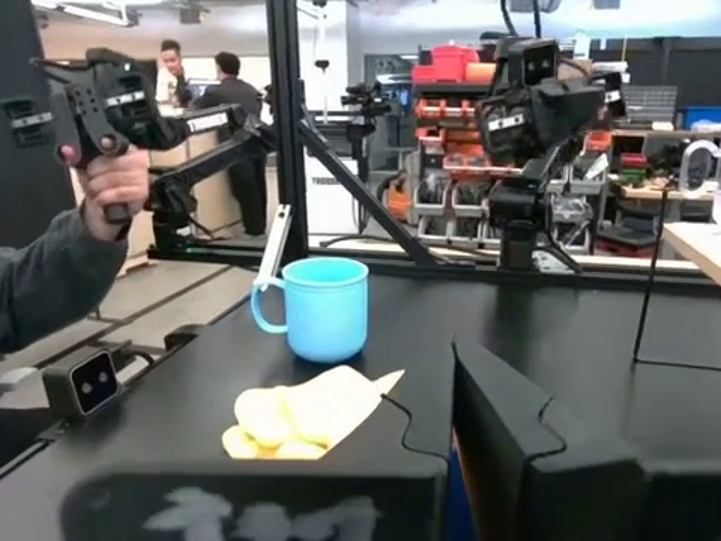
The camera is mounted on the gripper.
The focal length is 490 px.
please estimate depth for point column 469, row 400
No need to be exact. About 8 cm
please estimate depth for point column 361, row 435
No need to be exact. About 6 cm
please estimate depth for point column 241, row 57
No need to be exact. About 373 cm
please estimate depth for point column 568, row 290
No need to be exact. About 70 cm
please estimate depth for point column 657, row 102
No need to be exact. About 364 cm
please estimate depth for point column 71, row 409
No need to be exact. About 43 cm
